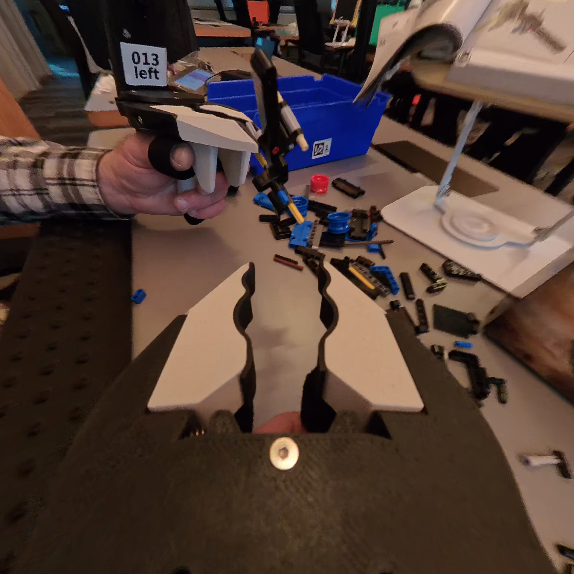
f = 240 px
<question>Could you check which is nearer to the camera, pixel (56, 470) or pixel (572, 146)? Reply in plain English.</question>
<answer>It's pixel (56, 470).</answer>
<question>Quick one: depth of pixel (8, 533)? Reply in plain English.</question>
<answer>I'd estimate 0.127 metres.</answer>
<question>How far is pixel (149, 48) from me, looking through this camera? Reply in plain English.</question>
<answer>Approximately 0.212 metres.</answer>
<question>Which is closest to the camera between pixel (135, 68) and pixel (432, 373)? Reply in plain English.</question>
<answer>Should be pixel (432, 373).</answer>
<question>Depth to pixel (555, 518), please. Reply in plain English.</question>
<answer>0.155 metres from the camera.</answer>
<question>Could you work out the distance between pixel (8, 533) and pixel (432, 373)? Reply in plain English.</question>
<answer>Best guess: 0.224 metres.</answer>
